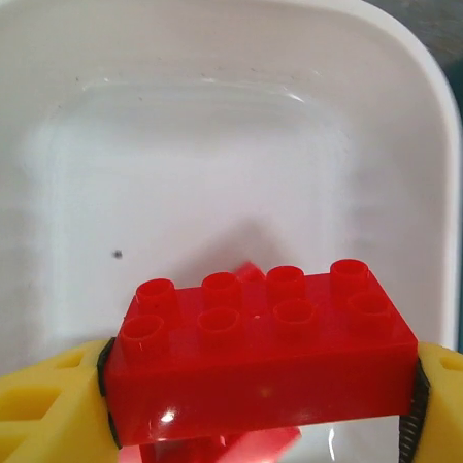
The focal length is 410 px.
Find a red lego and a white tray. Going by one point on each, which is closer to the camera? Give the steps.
Red lego: at (227, 356), depth ≈ 7.5 cm
White tray: at (193, 124), depth ≈ 17.6 cm
Depths: 7.5 < 17.6
Closer: red lego
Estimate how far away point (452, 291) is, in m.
0.14
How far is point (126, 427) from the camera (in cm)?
7.5
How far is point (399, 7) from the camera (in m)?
0.19
